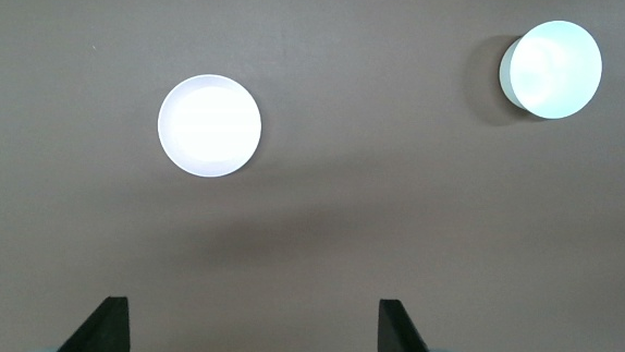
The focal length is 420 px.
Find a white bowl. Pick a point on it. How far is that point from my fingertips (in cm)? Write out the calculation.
Where the fingertips would meet: at (255, 307), depth: about 16.4 cm
White bowl: at (551, 69), depth: about 55.3 cm
Ahead = object depth - fingertip depth = 55.3 - 16.4 = 38.9 cm
Right of the fingertips: about 36.6 cm
Down from the fingertips: about -16.6 cm
Total distance = sqrt(ahead^2 + right^2 + down^2) = sqrt(38.9^2 + 36.6^2 + (-16.6)^2) = 55.9 cm
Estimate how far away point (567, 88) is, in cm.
55.1
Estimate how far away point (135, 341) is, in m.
0.557
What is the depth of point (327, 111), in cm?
54.5
